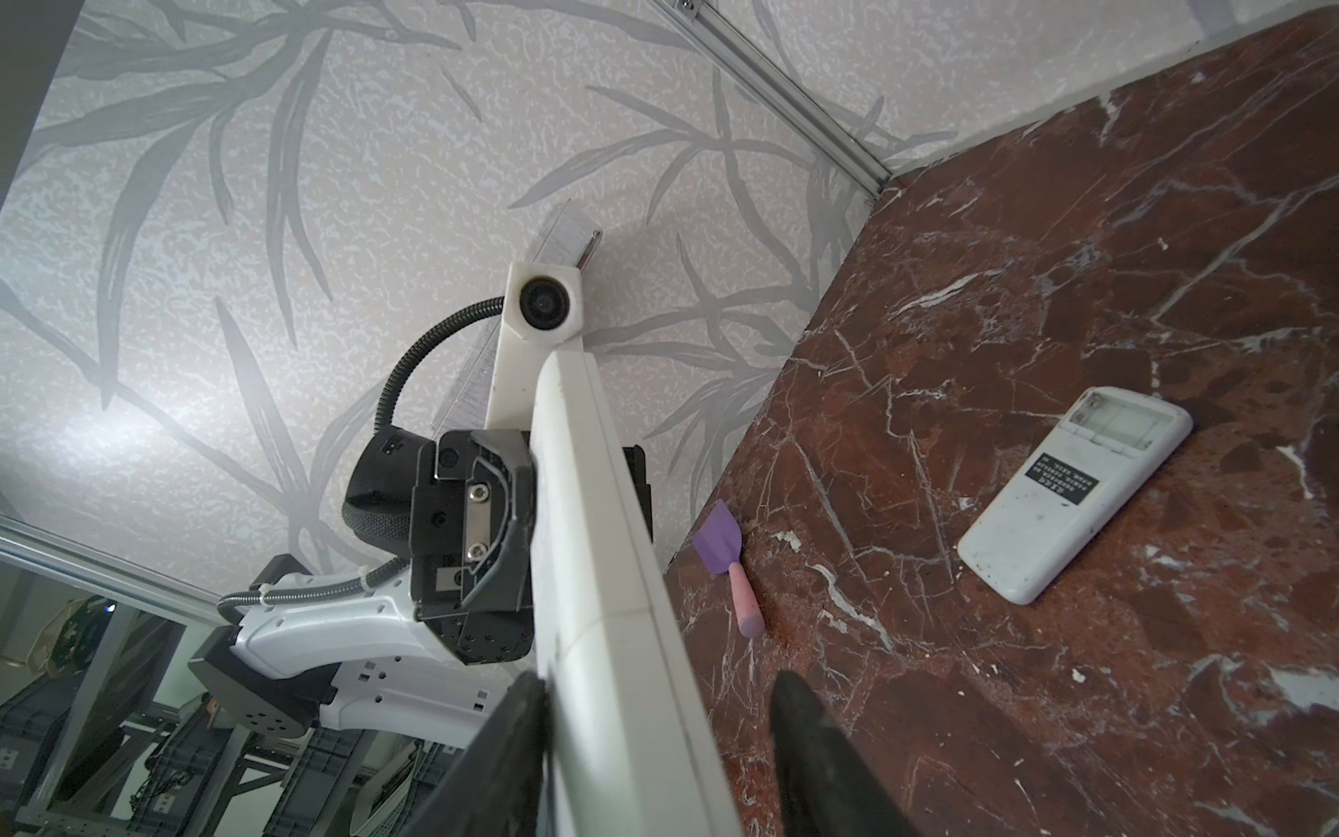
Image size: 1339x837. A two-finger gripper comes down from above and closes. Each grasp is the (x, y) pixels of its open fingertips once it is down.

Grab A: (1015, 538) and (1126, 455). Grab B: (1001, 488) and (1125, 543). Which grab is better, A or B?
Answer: B

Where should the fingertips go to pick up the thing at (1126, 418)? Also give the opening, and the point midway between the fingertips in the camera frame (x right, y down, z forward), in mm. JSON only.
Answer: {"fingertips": [[1029, 447], [1173, 505]], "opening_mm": 84, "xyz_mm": [268, 29, 287]}

